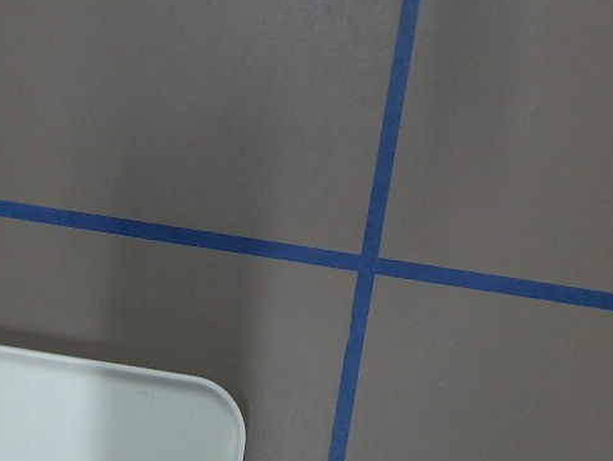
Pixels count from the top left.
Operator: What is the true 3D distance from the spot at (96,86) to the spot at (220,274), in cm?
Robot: 13.5 centimeters
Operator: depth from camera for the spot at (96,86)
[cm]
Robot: 34.5 centimeters
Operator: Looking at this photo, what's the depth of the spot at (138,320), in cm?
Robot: 34.4 centimeters
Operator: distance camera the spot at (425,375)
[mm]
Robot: 346 millimeters
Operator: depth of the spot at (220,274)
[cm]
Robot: 34.5 centimeters
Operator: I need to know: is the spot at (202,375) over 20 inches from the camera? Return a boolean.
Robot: False
